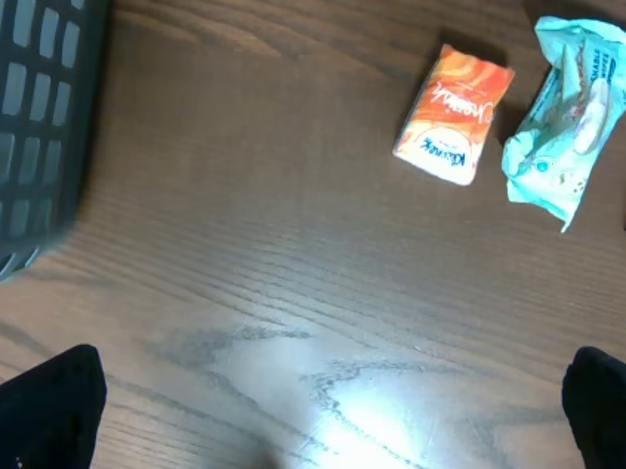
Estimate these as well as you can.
gripper aperture needed for the little orange packet @ (441, 141)?
A. 4.5 centimeters B. 6.4 centimeters C. 12.9 centimeters D. 9.1 centimeters
Answer: A
longest dimension the little orange packet @ (441, 141)
A. 7.2 centimeters B. 3.7 centimeters C. 1.9 centimeters D. 1.0 centimeters
Answer: A
